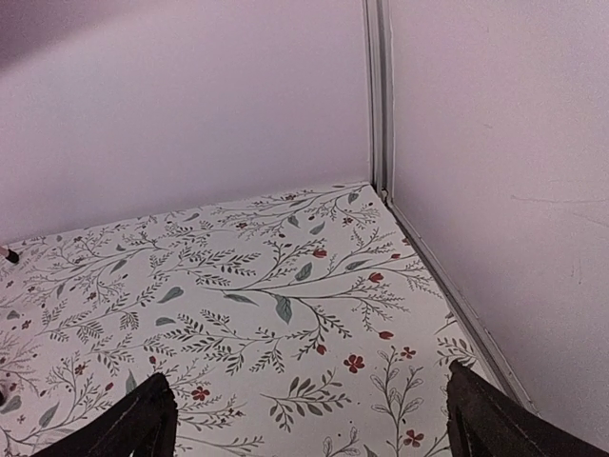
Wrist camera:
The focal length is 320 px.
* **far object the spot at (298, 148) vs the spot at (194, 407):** The spot at (298, 148).
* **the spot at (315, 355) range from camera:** 25.5 centimeters.
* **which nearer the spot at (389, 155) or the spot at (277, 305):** The spot at (277, 305).
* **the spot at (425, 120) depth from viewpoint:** 36.7 centimeters.
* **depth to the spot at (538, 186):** 20.1 centimeters.
